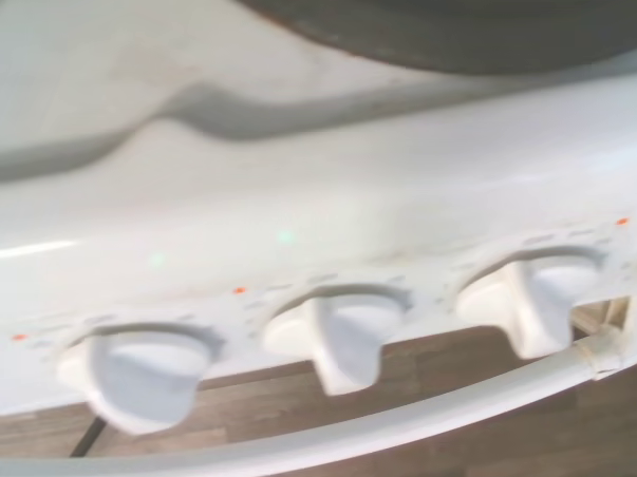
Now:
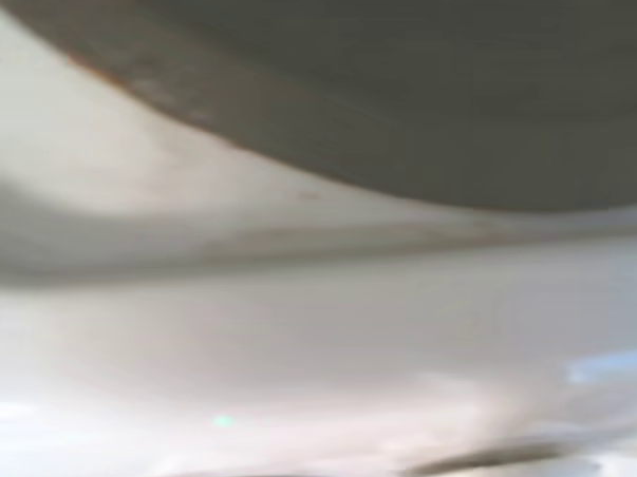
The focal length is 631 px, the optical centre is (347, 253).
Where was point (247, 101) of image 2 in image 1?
[335, 28]
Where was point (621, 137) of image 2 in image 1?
[561, 23]
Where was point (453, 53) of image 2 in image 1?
out of view
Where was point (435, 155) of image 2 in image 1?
[448, 47]
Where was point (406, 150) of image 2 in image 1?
[430, 45]
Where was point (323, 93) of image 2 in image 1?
[378, 18]
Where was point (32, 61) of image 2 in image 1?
[217, 20]
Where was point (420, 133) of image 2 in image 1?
[438, 34]
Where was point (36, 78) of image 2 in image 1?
[220, 29]
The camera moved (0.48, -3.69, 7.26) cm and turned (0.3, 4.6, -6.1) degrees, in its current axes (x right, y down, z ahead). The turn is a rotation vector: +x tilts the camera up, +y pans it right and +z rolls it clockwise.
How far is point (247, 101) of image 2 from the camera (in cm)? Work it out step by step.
Same point in image 1: (335, 28)
Lens distortion: small
Corrected for the turn = (335, 28) rotated by (-0.3, -4.6, 6.1) degrees = (308, 28)
Parallax in y = 28 − 101 = -73 px
Pixels from centre = 28 − 253 = -225 px
Depth = (focal length × move down − pixels from centre × move ahead) / parallax = (631 × (-3.69) − (-225) × 7.26) / (-73) = (-2328.39 − (-1633.5)) / (-73) = -694.89 / (-73) = 9.5 cm
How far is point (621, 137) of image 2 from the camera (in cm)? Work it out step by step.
Same point in image 1: (561, 23)
Lens distortion: small
Corrected for the turn = (561, 23) rotated by (-0.3, -4.6, 6.1) degrees = (528, 53)
Parallax in x = 528 − 621 = -93 px
Pixels from centre = 528 − 347 = 181 px
Depth = (focal length × move right − pixels from centre × move ahead) / parallax = (631 × 0.48 − 181 × 7.26) / (-93) = (302.88 − 1314.06) / (-93) = -1011.18 / (-93) = 10.9 cm
